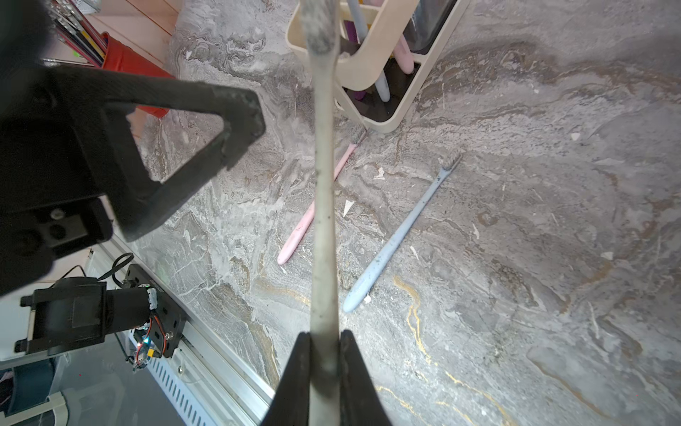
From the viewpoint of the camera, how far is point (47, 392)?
1.968 feet

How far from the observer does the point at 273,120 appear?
1.162ft

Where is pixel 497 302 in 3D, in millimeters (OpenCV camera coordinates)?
(143, 72, 198)

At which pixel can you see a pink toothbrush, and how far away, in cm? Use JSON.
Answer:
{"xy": [306, 220], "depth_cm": 29.3}

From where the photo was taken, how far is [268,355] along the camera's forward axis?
0.982ft

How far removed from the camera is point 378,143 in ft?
0.89

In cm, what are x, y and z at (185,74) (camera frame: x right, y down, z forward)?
(-29.5, -26.4, 49.6)

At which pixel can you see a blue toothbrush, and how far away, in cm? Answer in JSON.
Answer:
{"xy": [398, 236], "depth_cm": 23.8}

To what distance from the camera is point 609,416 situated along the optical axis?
0.16 metres

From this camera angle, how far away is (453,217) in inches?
8.77

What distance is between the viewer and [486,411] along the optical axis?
7.55 inches

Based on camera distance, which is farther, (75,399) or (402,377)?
(75,399)

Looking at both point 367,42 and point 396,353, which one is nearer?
point 367,42

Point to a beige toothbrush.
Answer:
(325,184)

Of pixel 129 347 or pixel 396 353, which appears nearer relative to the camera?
pixel 396 353

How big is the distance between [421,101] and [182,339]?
0.47 m

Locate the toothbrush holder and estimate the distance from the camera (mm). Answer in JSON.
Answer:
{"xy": [380, 124], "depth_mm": 251}

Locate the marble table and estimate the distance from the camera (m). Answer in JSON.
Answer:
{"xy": [515, 258], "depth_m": 0.197}

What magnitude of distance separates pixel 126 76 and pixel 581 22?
0.32 meters

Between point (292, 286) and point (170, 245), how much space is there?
0.28 metres

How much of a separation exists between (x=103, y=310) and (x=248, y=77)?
38.9cm

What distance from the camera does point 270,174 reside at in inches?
13.46
